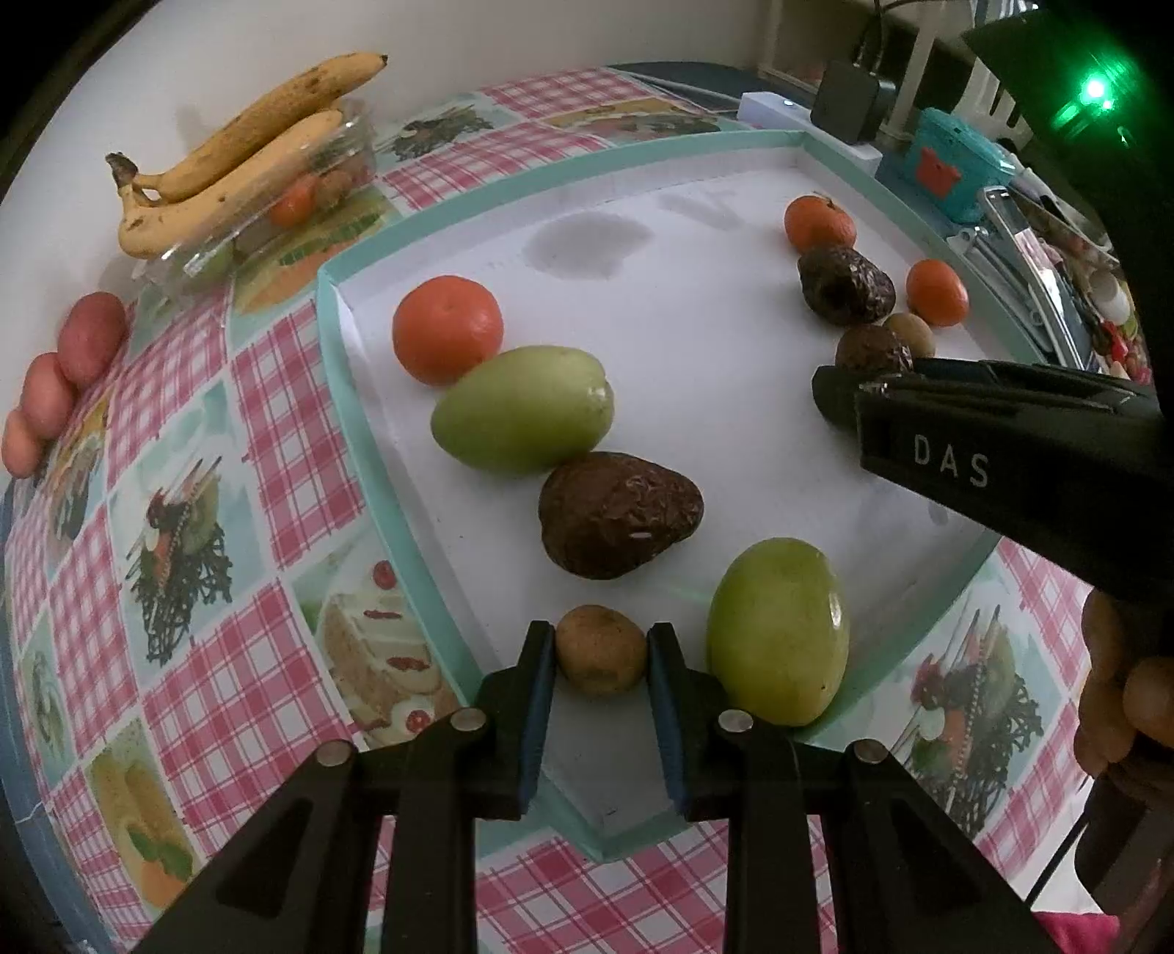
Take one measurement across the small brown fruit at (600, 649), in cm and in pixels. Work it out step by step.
Physical size ≈ 2.5 cm
Edges: (600, 605), (600, 697)
Size in pixels = 697 − 605 = 92 px
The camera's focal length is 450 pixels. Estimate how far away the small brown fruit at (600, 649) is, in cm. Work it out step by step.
Distance = focal length × physical size ÷ size in pixels = 450 × 2.5 ÷ 92 = 12.2 cm
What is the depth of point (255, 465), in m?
0.151
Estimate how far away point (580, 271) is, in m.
0.170
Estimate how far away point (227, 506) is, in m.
0.145
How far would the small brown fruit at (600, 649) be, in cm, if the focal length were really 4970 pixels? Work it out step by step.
Distance = focal length × physical size ÷ size in pixels = 4970 × 2.5 ÷ 92 = 135.1 cm
